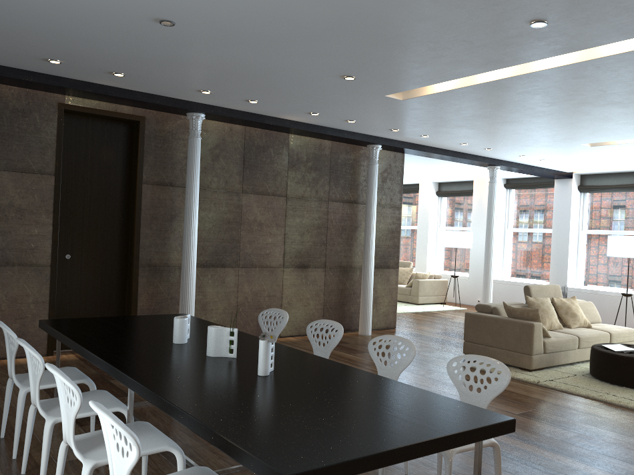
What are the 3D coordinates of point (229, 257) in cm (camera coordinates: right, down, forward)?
(-117, 27, 786)

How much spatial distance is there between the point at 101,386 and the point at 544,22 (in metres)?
4.73

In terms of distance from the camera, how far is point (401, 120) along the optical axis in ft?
24.8

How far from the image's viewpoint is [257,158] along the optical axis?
26.5 ft

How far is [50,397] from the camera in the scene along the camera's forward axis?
5004 millimetres

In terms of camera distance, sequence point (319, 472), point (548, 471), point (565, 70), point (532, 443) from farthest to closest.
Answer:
point (565, 70)
point (532, 443)
point (548, 471)
point (319, 472)

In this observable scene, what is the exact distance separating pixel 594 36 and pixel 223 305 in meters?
5.36

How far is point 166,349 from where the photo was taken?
3.65 meters

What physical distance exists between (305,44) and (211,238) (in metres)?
3.59

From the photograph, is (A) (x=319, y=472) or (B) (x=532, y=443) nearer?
(A) (x=319, y=472)

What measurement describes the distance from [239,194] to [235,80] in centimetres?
221

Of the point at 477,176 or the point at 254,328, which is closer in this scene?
the point at 254,328

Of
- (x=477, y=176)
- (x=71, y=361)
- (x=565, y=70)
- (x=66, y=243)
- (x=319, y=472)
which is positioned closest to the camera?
(x=319, y=472)

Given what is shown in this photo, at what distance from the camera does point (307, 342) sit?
8.18 metres

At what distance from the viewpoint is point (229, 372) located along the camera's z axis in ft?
10.3

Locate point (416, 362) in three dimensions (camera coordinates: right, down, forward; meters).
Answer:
(1.20, 1.52, 7.13)

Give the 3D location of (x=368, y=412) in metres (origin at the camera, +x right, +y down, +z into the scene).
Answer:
(0.22, 0.75, 2.53)

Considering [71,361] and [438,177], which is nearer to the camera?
[71,361]

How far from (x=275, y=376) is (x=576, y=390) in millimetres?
4244

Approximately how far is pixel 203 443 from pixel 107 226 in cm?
382

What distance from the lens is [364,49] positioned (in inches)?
188

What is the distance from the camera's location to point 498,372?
675cm

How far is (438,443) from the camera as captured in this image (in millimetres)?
2246
